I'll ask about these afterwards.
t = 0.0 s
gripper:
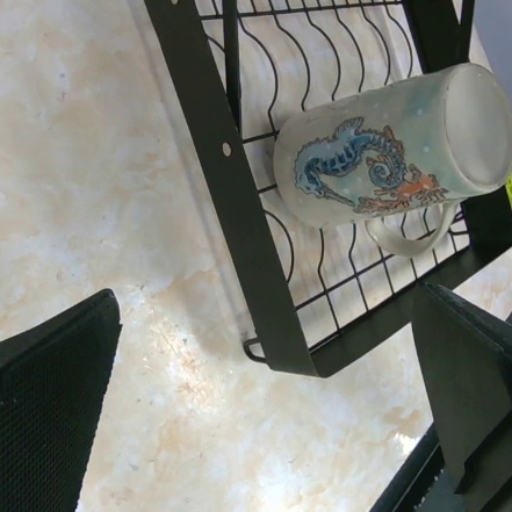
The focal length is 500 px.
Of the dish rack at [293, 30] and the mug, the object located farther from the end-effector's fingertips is the dish rack.
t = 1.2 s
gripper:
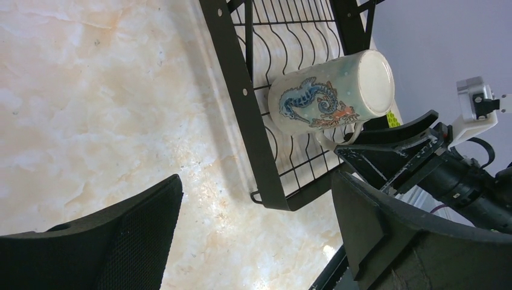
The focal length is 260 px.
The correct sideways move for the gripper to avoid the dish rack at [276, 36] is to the left.
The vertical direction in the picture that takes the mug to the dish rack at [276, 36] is up.
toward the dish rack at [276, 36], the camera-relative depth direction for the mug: farther
